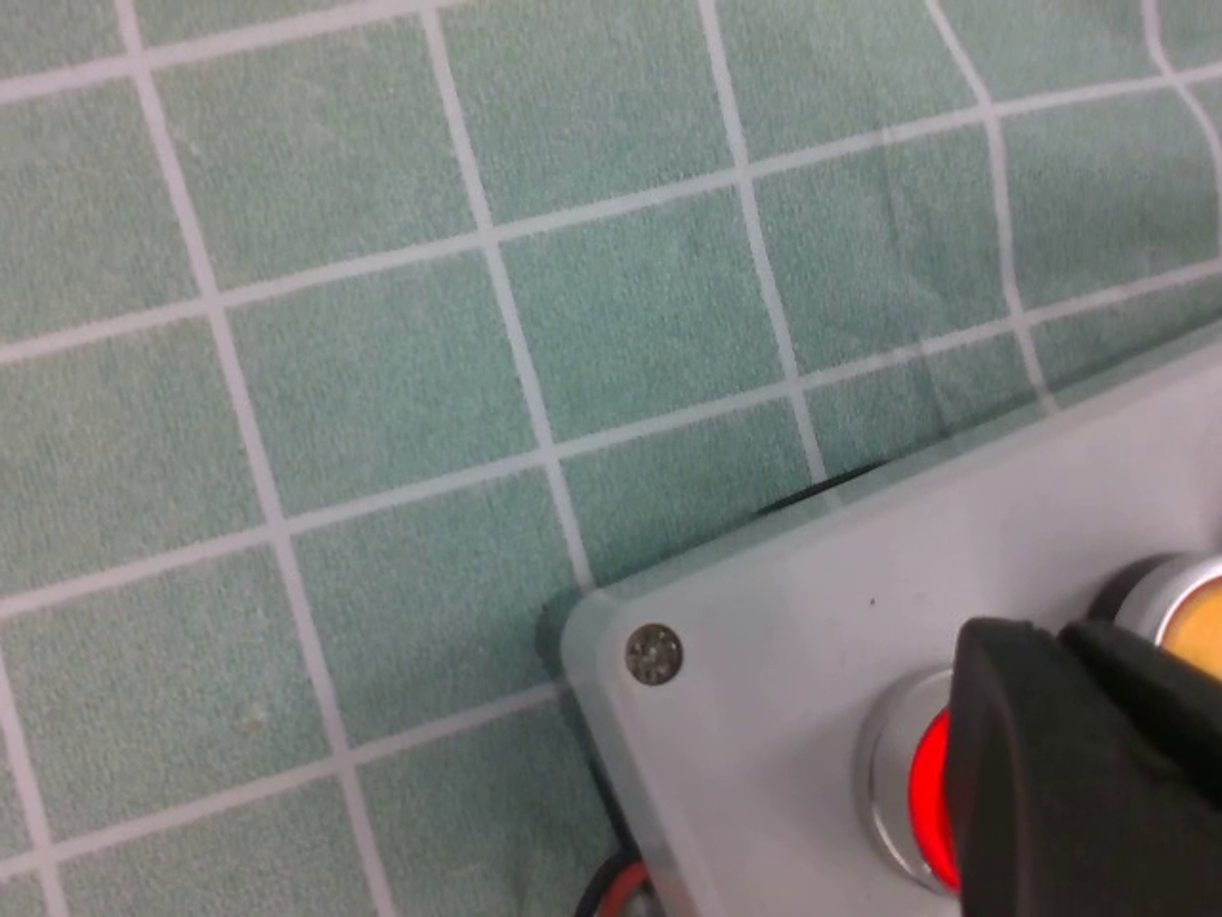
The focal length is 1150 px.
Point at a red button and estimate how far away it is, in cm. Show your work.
Location: (925, 788)
Endpoints: (927, 729), (935, 876)
Apparent size = √((935 − 927)² + (876 − 729)²) = 147 px
Physical size ≈ 1.6 cm
Depth = focal length × physical size ÷ apparent size = 1150 × 1.6 ÷ 147 = 12.5 cm
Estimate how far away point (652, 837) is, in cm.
14.7
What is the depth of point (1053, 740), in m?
0.092
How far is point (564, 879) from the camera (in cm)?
19.4
